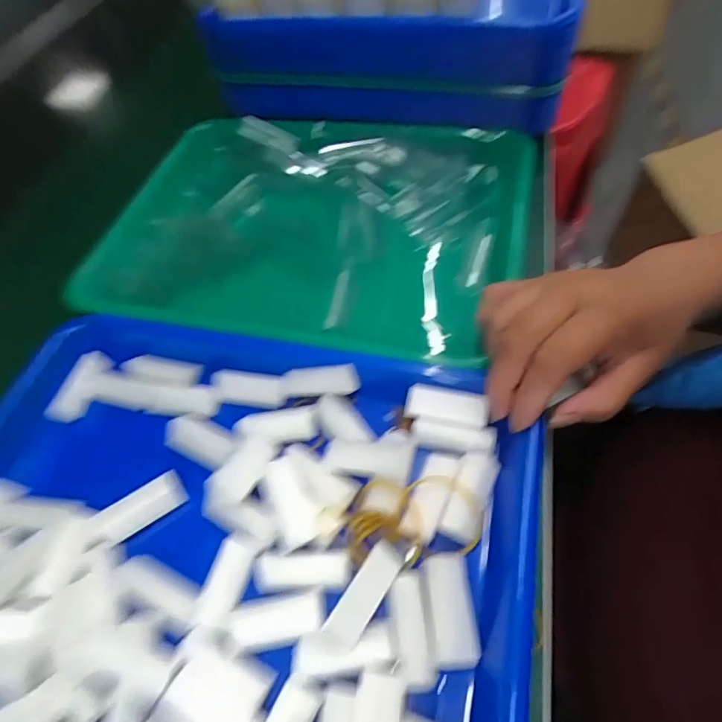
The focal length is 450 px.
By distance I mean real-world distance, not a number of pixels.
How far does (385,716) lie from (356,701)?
1.4 centimetres

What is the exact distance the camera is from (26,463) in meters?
0.306

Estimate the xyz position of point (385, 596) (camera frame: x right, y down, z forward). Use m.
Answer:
(0.012, 0.114, 0.216)

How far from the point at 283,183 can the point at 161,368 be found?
0.673 ft

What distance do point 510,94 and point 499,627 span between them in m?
0.381

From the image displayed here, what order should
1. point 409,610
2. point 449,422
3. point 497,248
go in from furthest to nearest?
1. point 497,248
2. point 449,422
3. point 409,610

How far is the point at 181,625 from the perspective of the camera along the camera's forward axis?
0.224 meters

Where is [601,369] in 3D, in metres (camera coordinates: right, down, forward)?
(0.133, 0.005, 0.248)

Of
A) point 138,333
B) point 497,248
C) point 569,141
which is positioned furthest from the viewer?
point 569,141

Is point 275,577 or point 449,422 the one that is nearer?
point 275,577

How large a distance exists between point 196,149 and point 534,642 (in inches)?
18.43

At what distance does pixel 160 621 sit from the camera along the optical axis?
226 millimetres

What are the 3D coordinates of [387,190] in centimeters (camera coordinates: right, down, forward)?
(2.2, -14.5, 38.0)

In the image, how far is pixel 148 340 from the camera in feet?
1.035

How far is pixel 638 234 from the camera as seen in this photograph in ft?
2.637

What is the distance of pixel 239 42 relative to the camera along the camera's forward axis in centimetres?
37.6

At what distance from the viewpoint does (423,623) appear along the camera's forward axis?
21.3 cm

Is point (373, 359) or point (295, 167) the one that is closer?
point (373, 359)

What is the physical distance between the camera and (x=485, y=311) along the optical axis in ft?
0.863

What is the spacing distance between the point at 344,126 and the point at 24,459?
1.213ft

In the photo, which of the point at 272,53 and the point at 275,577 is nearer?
the point at 275,577

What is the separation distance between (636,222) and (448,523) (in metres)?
0.780

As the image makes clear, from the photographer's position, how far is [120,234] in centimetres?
37.3
